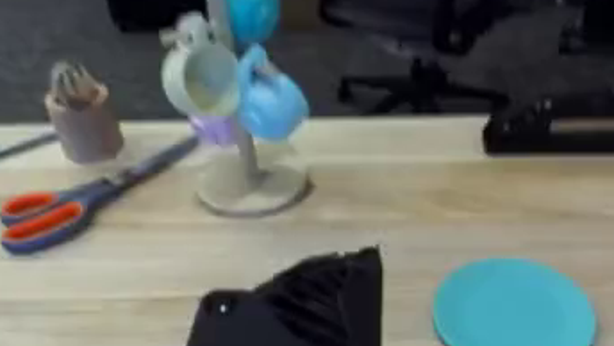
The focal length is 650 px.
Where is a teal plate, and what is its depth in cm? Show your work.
Position in the image: (514, 316)
Opposite edges: (432, 320), (597, 320)
Span in the image = 597 - 432 = 165 px
Actual span ≈ 11.6 cm
Distance = focal length · actual span / span in the image = 650 · 11.6 / 165 = 45.7 cm
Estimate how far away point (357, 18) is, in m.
2.06
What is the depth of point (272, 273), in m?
0.51
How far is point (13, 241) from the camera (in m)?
0.54
